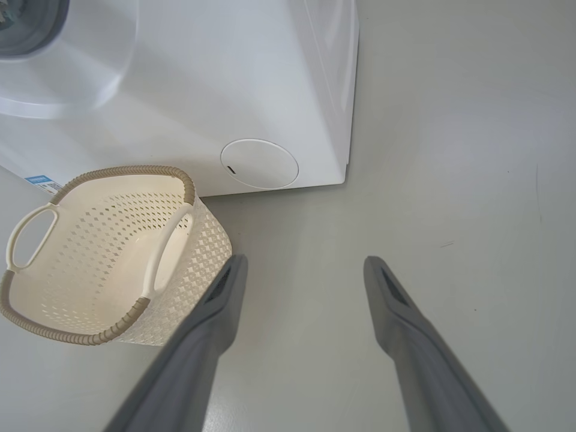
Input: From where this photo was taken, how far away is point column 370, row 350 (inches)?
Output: 13.1 in
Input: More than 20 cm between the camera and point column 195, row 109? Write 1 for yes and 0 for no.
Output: 1
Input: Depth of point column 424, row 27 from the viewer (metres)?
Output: 0.559 m
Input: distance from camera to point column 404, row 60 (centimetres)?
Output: 53.7 cm
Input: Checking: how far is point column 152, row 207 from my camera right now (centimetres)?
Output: 51.7 cm
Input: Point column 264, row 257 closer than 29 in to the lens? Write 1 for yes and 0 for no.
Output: 1
